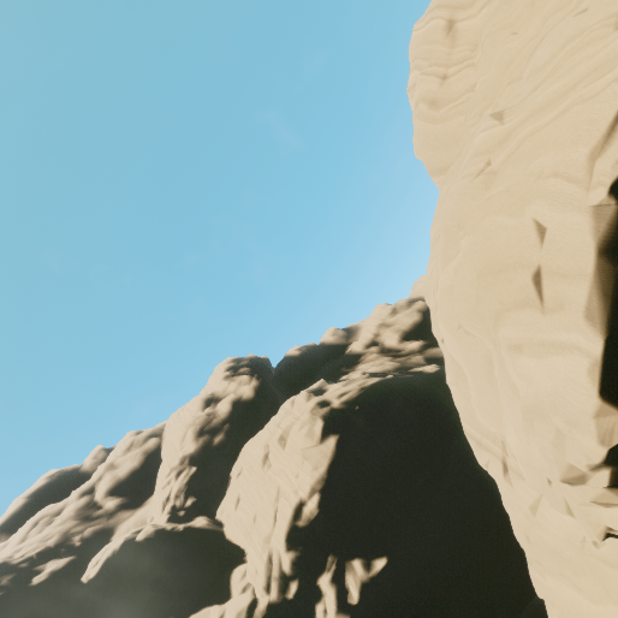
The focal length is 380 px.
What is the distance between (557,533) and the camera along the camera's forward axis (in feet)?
58.2

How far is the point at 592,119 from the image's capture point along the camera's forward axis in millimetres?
9832

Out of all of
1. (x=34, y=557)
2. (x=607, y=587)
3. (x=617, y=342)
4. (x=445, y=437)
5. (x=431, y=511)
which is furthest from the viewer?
(x=34, y=557)

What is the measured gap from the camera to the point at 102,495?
72.4m

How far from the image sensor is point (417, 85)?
2444cm

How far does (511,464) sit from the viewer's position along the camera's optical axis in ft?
61.1

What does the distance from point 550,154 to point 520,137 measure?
6.25 ft

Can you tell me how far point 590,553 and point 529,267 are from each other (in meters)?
13.9

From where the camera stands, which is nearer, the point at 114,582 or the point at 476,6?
the point at 476,6

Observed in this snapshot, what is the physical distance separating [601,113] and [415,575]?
44281 mm

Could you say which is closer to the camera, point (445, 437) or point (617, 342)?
point (617, 342)

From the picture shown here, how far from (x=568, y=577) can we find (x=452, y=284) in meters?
14.7

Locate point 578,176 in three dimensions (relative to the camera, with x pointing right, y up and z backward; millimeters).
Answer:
(6655, 3264, -10163)

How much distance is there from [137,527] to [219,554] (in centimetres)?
2004

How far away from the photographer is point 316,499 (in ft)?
144

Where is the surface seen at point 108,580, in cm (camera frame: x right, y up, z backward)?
(-2831, -3833, -5114)

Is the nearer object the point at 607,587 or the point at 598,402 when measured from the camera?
the point at 598,402

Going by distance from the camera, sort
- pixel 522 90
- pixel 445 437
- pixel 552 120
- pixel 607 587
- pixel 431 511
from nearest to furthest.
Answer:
pixel 552 120 < pixel 522 90 < pixel 607 587 < pixel 431 511 < pixel 445 437

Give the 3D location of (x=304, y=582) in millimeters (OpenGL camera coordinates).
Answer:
(-593, -31123, -42650)

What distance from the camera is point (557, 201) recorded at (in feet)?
34.8

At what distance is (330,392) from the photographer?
57.8 metres

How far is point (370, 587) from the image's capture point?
39934 mm

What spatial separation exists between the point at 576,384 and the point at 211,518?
2318 inches
